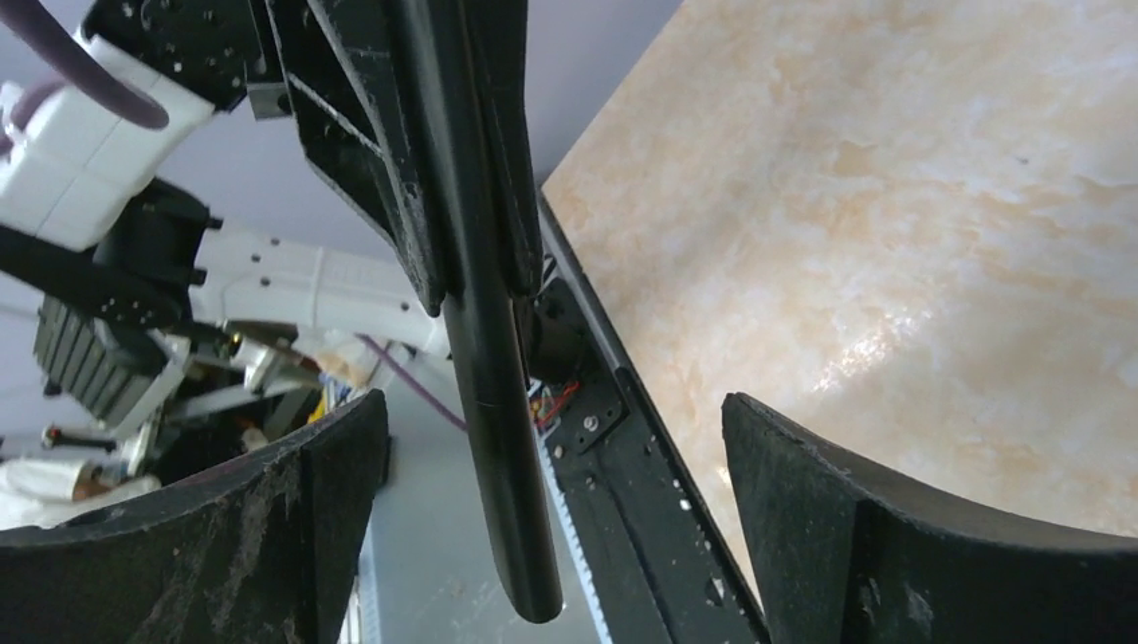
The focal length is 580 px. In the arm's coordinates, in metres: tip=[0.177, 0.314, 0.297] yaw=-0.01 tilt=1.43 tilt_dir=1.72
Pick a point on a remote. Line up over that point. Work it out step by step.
Remote: at (494, 403)
Where the gripper would land: (554, 405)
Offset right in the picture ≈ 0.003 m
Offset up in the picture ≈ -0.006 m
Picture right, in the arm's axes = (cos(yaw), sin(yaw)) = (cos(-0.01), sin(-0.01)) = (1.000, -0.010)
Picture up, in the arm's axes = (-sin(yaw), cos(yaw)) = (0.010, 1.000)
Move = offset right × picture right + offset up × picture up = 0.003 × (1.000, -0.010) + (-0.006) × (0.010, 1.000) = (0.003, -0.006) m
Target = tip + move = (0.177, 0.314) + (0.003, -0.006) = (0.180, 0.308) m
Distance to move = √(0.003² + (-0.006)²) = 0.007 m
Lined up already (within 0.02 m)? 0.007 < 0.02, so yes
